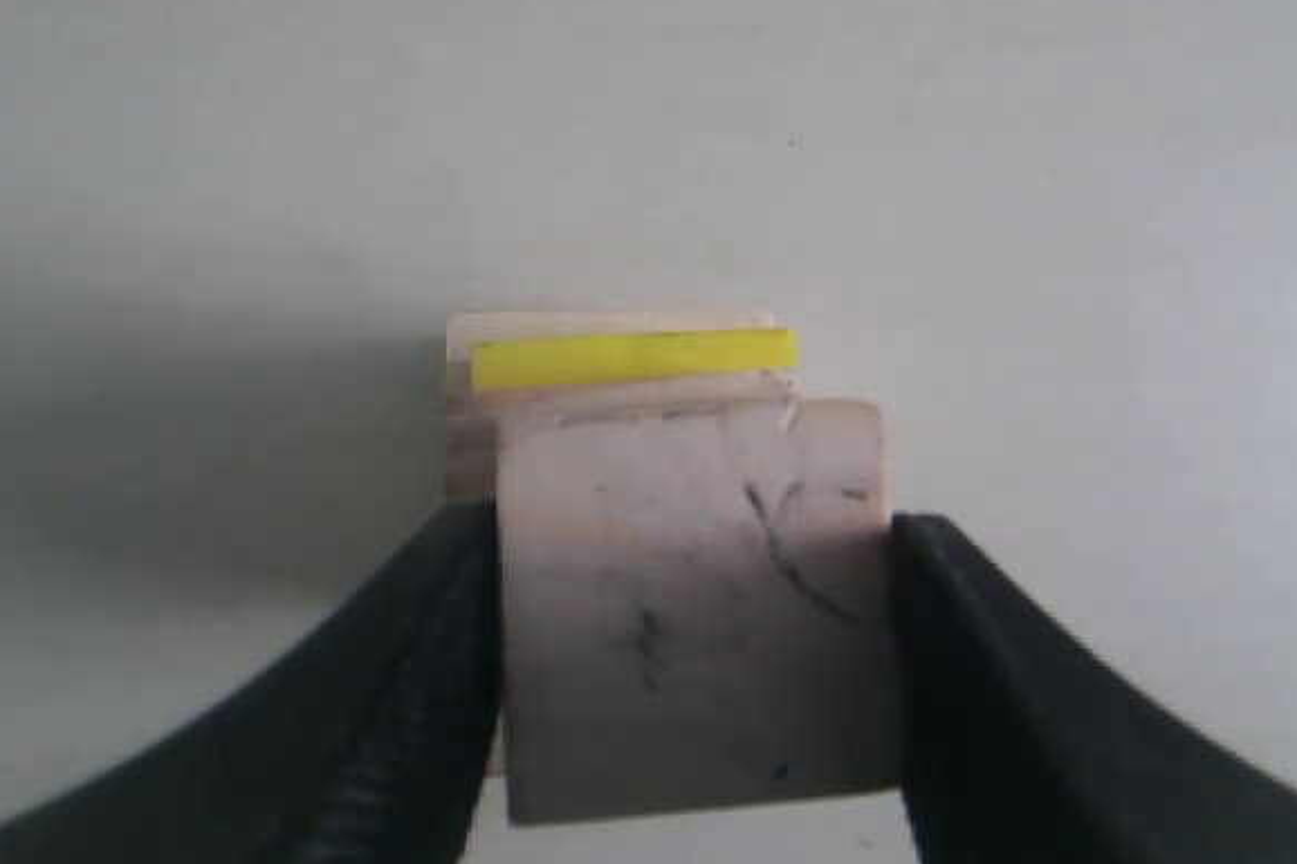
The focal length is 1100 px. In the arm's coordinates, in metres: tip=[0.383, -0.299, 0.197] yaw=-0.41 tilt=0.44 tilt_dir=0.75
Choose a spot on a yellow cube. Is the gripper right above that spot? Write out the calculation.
Yellow cube: pixel (631, 362)
Going straight down, the gripper lands at: (709, 592)
Offset right in the image ≈ 0.002 m
Offset up in the image ≈ 0.024 m
Image right, in the arm's axes = (cos(yaw), sin(yaw)) = (cos(-0.41), sin(-0.41)) = (0.917, -0.399)
Image up, in the arm's axes = (-sin(yaw), cos(yaw)) = (0.399, 0.917)
Move = offset right × image right + offset up × image up = 0.002 × (0.917, -0.399) + 0.024 × (0.399, 0.917) = (0.011, 0.021) m
Target = tip + move = (0.383, -0.299) + (0.011, 0.021) = (0.394, -0.278) m
Distance to move = √(0.011² + 0.021²) = 0.024 m
Lined up (within 0.02 m)? 0.024 ≥ 0.02, so no
